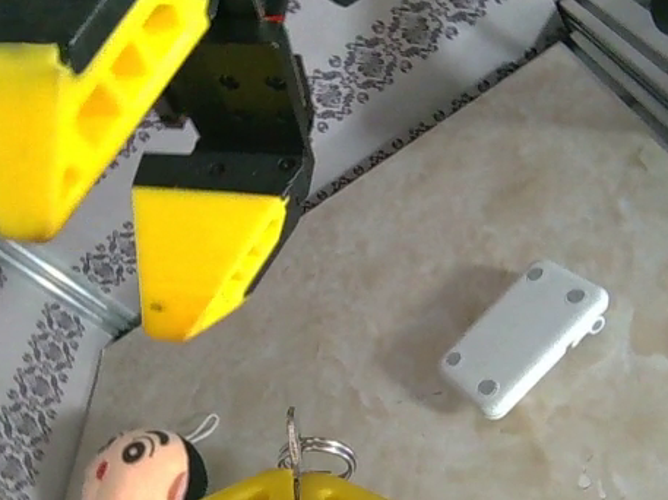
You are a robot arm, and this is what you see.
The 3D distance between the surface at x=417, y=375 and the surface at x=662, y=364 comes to 17cm.
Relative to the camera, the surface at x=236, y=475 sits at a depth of 50cm.
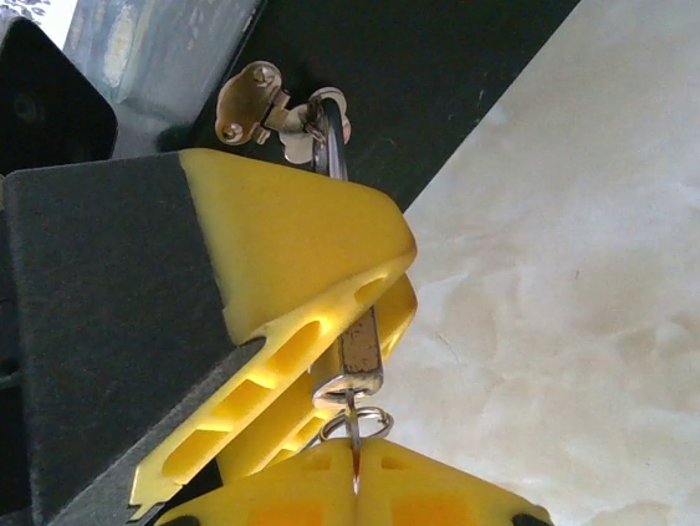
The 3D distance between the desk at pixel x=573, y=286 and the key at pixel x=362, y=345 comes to 7cm.
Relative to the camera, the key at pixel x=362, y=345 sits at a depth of 9cm.
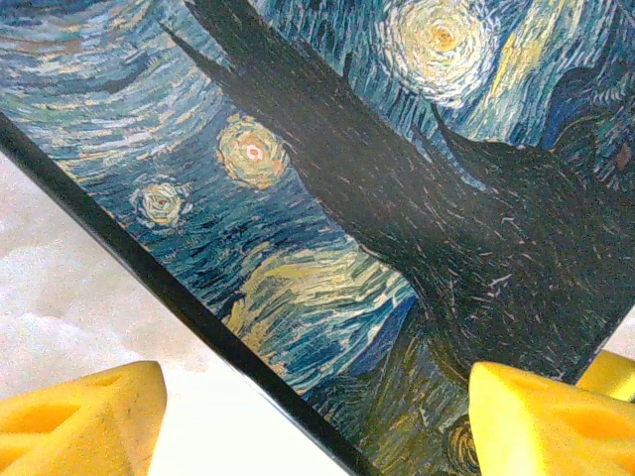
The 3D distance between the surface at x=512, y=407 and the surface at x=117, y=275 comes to 14cm.
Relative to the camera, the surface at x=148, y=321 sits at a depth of 16cm.
